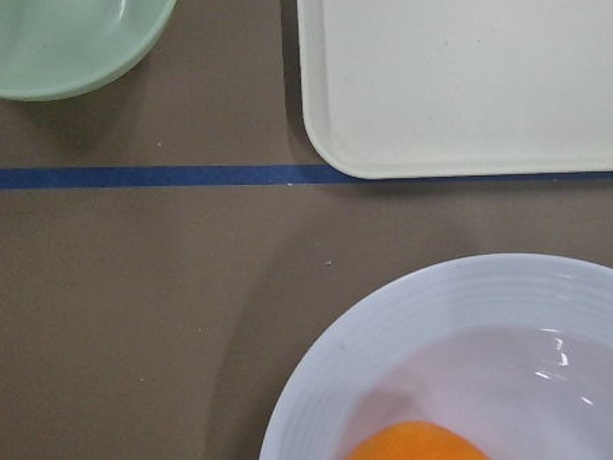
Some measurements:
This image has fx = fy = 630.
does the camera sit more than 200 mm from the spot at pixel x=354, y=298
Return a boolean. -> true
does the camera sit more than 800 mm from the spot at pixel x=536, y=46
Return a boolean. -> false
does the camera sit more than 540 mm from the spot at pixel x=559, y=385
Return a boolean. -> false
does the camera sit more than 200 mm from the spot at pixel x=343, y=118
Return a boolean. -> true
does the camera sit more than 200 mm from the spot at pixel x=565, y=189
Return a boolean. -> true
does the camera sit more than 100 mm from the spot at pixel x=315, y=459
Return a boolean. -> true
